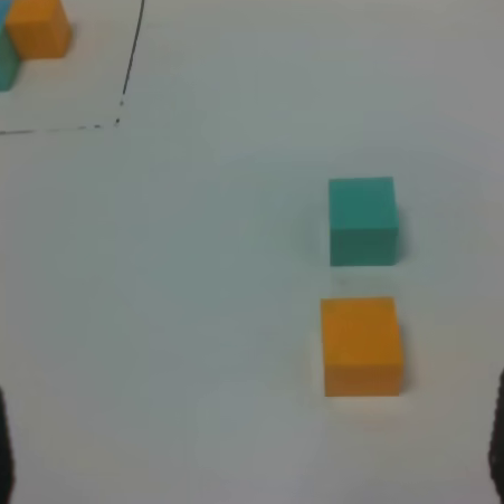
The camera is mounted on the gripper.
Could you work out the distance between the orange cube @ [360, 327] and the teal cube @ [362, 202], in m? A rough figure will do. 0.08 m
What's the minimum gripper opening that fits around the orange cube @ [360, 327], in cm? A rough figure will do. 4 cm
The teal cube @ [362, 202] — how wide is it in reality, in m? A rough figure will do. 0.04 m
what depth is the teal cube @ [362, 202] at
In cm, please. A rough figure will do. 40 cm
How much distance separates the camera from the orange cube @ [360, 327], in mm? 354 mm
